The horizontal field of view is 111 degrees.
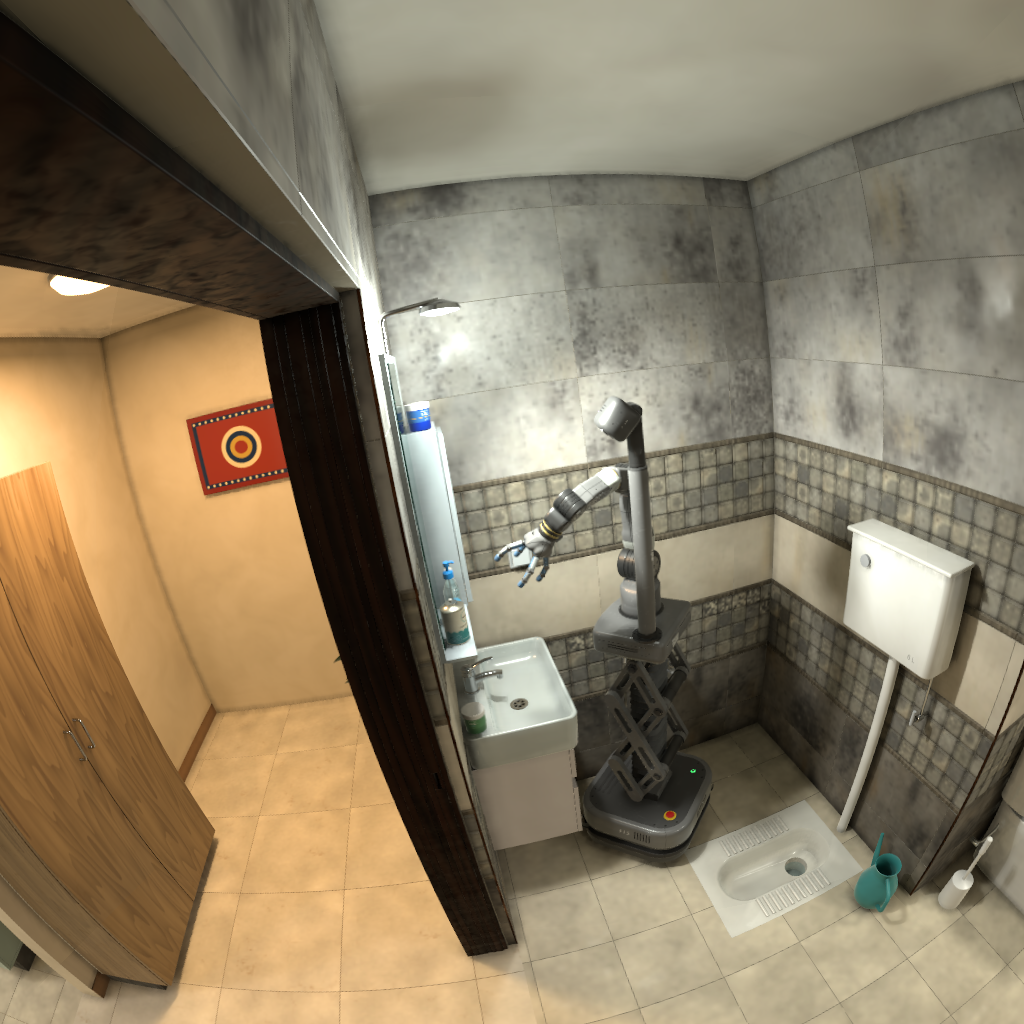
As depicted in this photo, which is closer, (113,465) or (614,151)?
(614,151)

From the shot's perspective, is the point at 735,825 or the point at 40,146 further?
the point at 735,825

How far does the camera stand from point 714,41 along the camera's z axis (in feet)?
2.228

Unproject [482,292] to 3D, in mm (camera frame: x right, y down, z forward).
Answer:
(-96, -711, 1614)

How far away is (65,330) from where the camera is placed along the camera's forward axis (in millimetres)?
1819

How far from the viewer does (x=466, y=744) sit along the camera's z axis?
4.803 feet

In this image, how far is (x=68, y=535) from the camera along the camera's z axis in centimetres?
148.8

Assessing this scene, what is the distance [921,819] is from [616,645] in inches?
51.63

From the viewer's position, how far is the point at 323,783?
7.823ft

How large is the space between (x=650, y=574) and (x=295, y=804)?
213.3 centimetres

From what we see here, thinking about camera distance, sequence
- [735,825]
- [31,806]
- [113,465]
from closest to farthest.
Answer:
1. [31,806]
2. [735,825]
3. [113,465]

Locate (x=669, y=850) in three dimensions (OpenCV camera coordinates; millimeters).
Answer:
(599, 1288, 1670)

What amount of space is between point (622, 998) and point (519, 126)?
259.4 centimetres

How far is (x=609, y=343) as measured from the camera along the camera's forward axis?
1.730 meters

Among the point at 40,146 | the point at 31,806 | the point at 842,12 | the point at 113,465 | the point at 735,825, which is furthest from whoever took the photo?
the point at 113,465

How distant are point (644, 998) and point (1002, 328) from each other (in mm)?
2179

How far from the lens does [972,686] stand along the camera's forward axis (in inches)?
41.40

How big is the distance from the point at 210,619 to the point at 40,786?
1.897m

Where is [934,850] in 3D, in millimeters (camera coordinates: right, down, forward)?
(1432, 1147, 1121)

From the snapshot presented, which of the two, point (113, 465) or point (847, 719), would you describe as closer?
point (847, 719)

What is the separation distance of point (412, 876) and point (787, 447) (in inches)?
90.60

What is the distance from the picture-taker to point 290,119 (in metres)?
0.352

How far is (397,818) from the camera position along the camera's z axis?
213.6 centimetres
